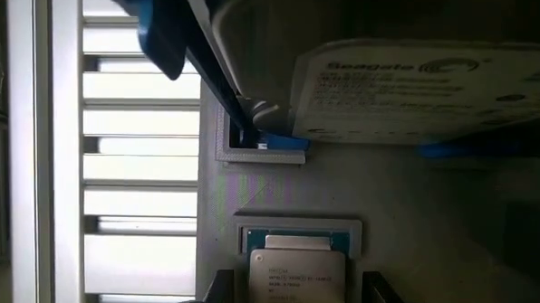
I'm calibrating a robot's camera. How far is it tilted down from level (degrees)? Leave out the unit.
85
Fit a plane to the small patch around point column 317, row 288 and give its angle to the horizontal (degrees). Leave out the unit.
3
